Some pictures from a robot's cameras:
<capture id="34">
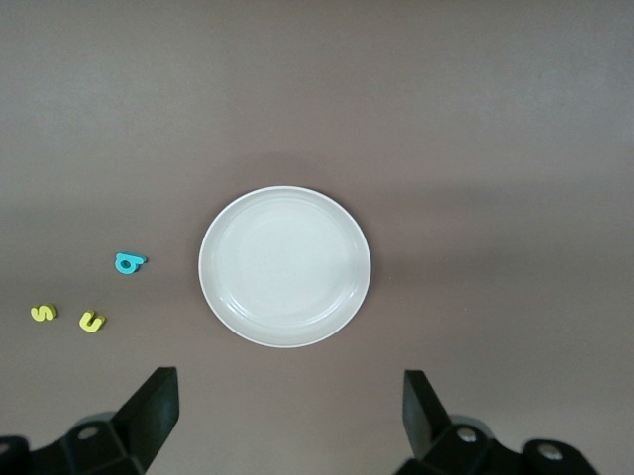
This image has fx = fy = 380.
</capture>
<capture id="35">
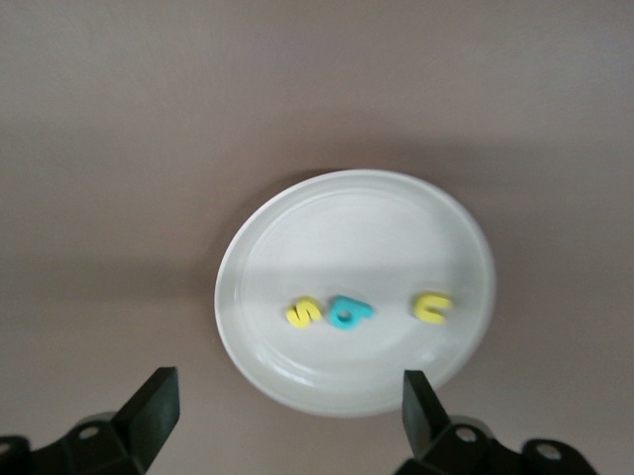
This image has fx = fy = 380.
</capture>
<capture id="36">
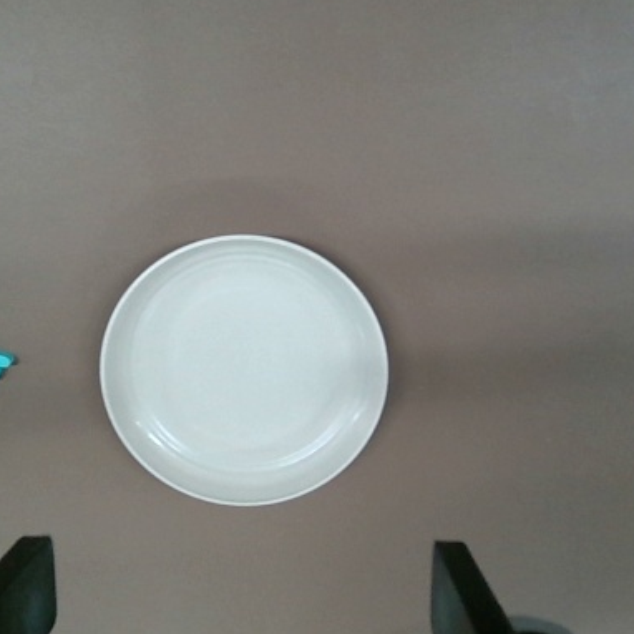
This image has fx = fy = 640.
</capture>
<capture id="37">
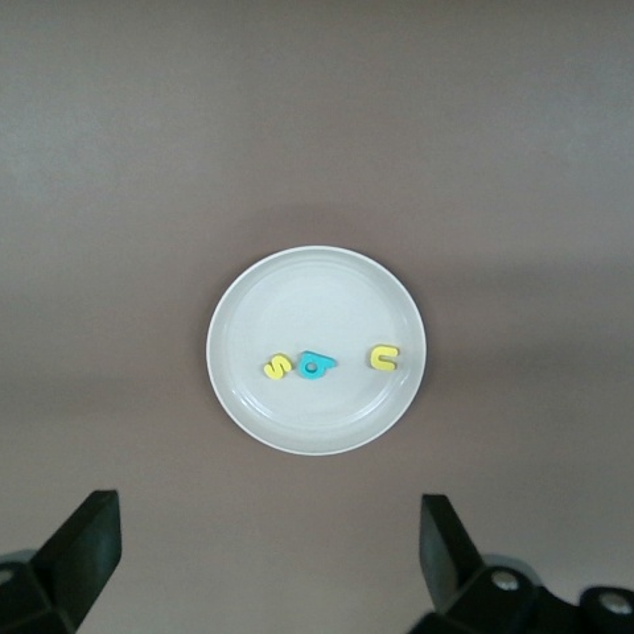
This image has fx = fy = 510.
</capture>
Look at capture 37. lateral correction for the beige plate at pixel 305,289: right
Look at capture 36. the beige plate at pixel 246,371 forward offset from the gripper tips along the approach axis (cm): 30.4
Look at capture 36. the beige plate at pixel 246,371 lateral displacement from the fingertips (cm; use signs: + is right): -1.9
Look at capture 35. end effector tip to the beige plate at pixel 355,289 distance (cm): 13.6
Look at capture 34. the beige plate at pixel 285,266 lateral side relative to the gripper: left
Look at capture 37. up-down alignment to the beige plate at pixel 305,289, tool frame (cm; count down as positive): -5.0
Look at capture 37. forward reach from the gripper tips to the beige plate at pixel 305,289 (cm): 31.5
